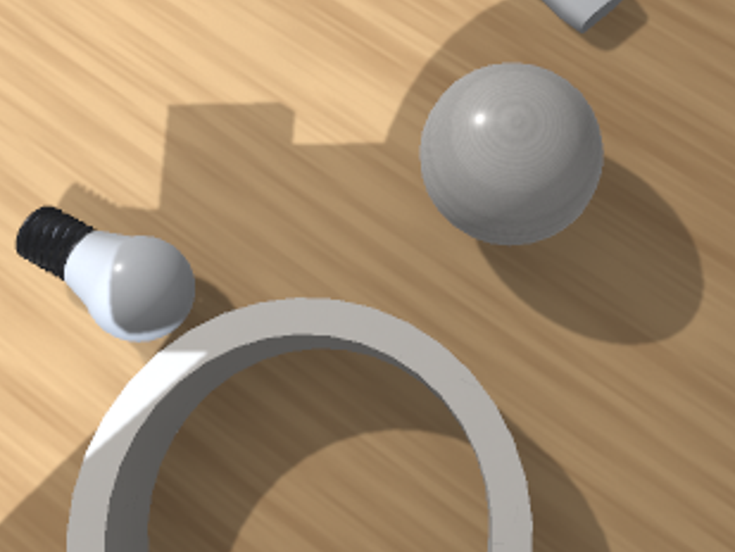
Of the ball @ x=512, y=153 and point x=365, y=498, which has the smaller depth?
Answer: The ball @ x=512, y=153
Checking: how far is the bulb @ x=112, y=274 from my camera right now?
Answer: 18.7 cm
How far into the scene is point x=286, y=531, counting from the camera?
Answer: 19.5 cm
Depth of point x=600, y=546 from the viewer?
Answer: 18.7 cm
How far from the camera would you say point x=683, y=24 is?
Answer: 20.9 cm
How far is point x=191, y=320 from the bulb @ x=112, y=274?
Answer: 2.6 cm
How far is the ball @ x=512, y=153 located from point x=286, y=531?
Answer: 9.7 cm
